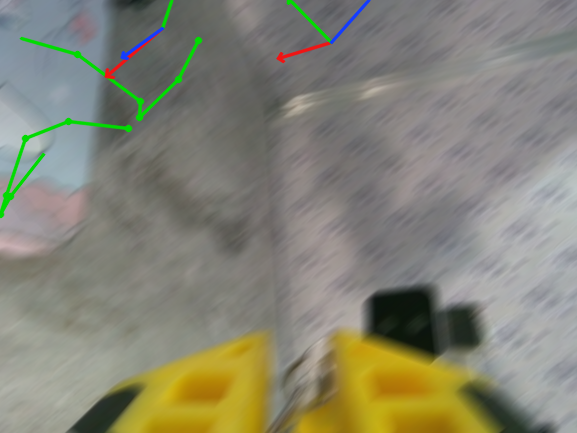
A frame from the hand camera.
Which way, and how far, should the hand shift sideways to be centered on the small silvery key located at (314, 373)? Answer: Right by 0.6 cm
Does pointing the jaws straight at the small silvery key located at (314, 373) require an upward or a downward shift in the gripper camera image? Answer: Down
